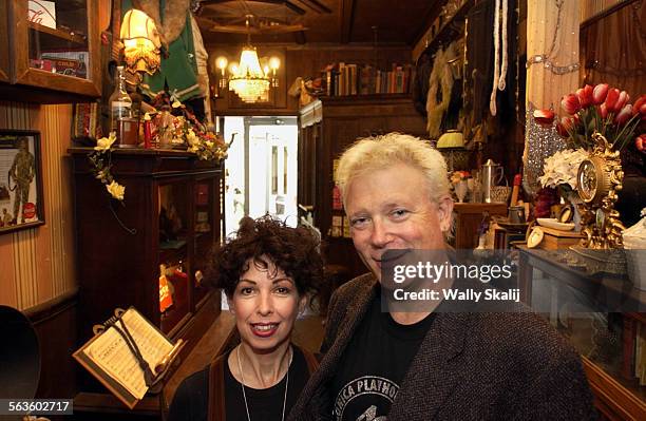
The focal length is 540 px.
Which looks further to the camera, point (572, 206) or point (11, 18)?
point (572, 206)

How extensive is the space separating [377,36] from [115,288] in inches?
189

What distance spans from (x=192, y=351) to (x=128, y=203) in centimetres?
90

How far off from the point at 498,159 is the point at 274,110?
3949 millimetres

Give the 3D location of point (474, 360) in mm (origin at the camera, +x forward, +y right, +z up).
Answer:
(817, 231, -228)

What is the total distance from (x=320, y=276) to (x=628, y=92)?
4.24 feet

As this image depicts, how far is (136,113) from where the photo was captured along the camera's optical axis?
99.3 inches

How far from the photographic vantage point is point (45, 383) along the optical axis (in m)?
2.12

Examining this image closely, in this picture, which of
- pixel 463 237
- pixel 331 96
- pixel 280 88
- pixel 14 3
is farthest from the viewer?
pixel 280 88

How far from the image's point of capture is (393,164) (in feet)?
3.13

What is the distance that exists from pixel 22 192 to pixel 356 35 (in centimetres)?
489

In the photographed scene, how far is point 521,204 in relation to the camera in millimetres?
2549

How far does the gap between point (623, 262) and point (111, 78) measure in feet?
7.61

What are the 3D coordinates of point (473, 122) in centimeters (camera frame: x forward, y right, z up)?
(309, 87, 51)

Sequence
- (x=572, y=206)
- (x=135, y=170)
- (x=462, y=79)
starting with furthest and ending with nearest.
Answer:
(x=462, y=79)
(x=135, y=170)
(x=572, y=206)

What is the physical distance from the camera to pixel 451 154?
3.58 meters

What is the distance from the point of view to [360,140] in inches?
42.4

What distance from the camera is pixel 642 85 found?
175 centimetres

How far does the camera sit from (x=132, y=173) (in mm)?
2266

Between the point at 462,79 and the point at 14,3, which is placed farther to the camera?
the point at 462,79

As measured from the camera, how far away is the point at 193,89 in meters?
3.27

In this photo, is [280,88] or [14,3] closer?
[14,3]

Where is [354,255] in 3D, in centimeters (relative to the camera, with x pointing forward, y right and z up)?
(548, 32, -46)
